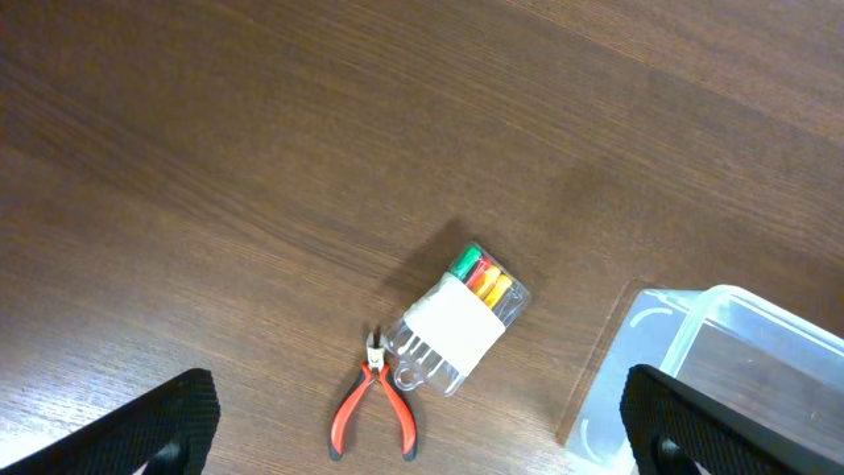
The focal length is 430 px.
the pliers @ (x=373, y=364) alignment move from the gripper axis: 4.1 cm left, 17.6 cm down.
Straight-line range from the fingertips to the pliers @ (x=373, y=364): 27.0 cm.
